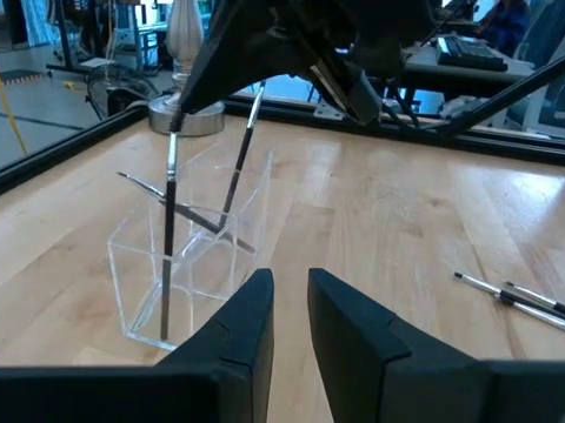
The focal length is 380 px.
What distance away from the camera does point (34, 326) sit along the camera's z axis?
0.249m

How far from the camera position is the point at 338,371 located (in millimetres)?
80

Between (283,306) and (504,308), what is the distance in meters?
0.181

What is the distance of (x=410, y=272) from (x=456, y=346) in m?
0.083

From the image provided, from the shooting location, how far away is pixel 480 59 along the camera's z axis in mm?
1003

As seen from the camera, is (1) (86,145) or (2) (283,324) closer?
(2) (283,324)

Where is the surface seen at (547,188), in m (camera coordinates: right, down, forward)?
(0.363, -0.031, 0.553)

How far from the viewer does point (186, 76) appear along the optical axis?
0.587m

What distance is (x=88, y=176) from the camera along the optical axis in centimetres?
44.2

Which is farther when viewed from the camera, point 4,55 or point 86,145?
point 4,55

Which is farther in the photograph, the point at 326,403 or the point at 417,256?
the point at 417,256

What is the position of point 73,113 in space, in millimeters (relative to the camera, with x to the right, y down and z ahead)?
(-1801, -848, 3142)

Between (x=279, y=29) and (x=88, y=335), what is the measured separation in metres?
0.230

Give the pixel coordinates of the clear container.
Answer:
[184,254]

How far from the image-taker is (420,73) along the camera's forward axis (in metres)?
1.020

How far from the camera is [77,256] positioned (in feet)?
1.038

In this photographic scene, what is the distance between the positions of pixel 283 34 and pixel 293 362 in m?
0.202

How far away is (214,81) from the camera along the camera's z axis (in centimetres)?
22.3
